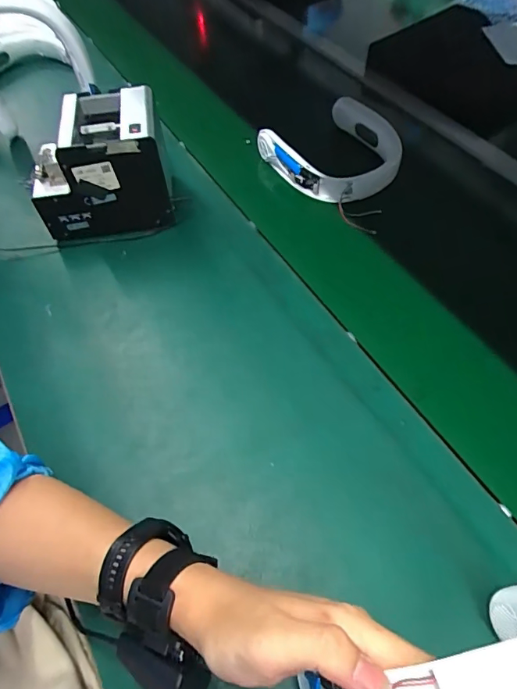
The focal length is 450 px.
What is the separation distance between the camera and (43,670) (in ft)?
1.32

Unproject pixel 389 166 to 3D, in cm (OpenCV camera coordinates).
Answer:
(21.0, -28.7, 72.0)

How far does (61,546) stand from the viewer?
0.37 metres

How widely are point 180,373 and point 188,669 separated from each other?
0.32 metres

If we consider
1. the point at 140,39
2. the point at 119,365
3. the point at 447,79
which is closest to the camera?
the point at 119,365

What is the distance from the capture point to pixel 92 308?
1.969 feet

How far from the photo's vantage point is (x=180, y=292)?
0.63 meters

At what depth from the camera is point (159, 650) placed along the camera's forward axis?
30.9cm

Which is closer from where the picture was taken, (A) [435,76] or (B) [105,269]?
(B) [105,269]

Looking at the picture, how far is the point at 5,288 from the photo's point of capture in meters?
0.64

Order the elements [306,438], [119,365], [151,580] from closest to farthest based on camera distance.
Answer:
[151,580]
[306,438]
[119,365]

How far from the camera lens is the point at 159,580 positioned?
0.31m

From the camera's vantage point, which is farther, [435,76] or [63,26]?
[435,76]

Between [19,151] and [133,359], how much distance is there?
21.11 inches

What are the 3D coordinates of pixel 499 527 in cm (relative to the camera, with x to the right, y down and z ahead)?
(23.1, 17.6, 42.9)

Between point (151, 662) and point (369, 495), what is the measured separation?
0.24 metres

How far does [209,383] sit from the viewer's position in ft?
1.78

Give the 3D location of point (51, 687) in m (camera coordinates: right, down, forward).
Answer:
(-0.181, 0.299, 0.390)

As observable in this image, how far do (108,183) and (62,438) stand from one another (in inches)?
13.23

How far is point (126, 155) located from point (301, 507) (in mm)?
476

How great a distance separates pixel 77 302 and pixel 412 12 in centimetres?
157.2

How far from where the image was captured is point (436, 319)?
1.862 ft

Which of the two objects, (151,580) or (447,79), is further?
(447,79)
